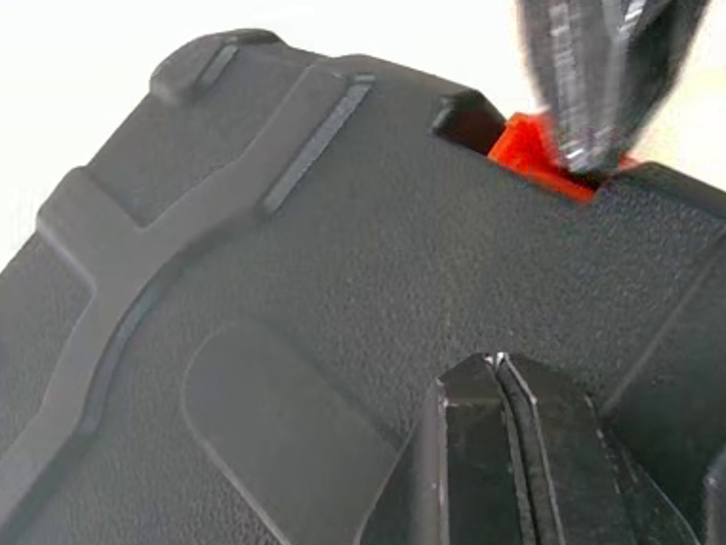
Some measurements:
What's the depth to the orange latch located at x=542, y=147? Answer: It's about 0.122 meters away.
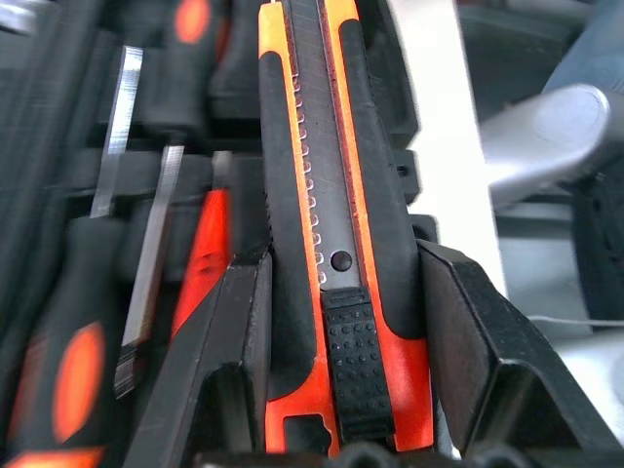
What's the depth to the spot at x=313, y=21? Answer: It's about 0.125 meters away.
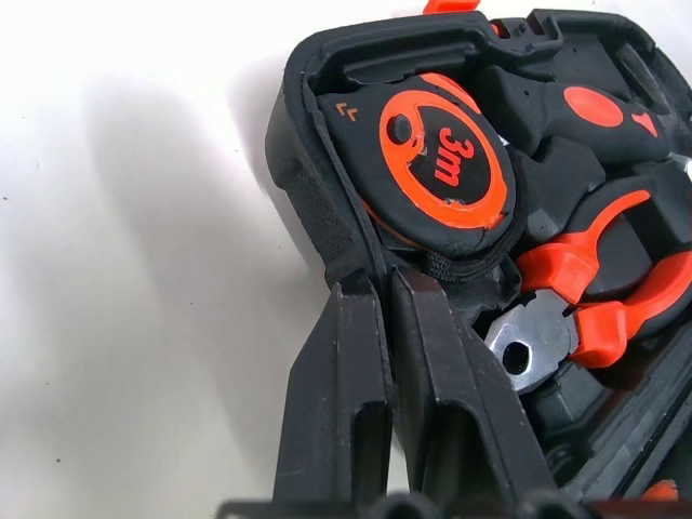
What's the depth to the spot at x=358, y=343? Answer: It's about 0.069 meters away.
